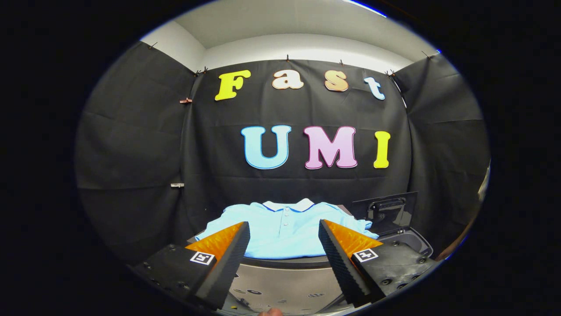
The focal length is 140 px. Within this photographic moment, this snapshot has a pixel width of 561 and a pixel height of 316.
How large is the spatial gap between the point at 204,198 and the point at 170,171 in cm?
33.2

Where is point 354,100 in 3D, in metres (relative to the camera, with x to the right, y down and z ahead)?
(0.536, -0.554, 0.896)

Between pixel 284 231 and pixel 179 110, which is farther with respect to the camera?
pixel 179 110

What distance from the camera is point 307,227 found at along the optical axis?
11.13 inches

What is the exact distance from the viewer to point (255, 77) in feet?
2.89

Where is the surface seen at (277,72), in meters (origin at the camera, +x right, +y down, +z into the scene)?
(-0.047, -0.805, 0.893)

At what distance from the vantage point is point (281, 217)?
348 millimetres

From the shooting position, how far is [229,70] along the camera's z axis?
2.839ft

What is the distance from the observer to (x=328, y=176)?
90.6 cm

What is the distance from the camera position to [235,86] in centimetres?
87.2

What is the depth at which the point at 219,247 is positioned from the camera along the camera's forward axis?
0.270 ft

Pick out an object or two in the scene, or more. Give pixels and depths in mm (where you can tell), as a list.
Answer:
- light blue polo shirt (285, 230): 285 mm
- washing machine (285, 281)
- person (271, 312)

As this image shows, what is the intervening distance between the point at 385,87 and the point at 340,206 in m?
1.31

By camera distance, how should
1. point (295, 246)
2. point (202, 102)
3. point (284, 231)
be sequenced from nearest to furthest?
point (295, 246) < point (284, 231) < point (202, 102)

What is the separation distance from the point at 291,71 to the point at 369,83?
69.2 cm

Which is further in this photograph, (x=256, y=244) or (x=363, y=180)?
(x=363, y=180)

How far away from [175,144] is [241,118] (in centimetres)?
51.4

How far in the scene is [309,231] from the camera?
0.876 feet
